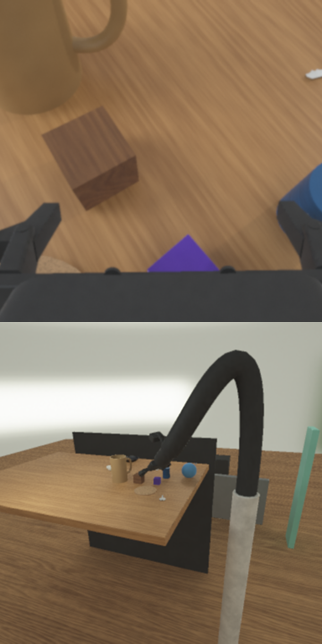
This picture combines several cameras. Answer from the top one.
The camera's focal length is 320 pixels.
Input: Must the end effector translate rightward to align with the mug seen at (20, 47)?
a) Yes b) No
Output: b
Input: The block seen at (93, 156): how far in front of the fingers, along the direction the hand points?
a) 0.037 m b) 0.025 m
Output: b
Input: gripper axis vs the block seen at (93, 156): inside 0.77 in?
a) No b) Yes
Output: a
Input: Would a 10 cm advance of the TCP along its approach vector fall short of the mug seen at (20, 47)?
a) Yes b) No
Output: b
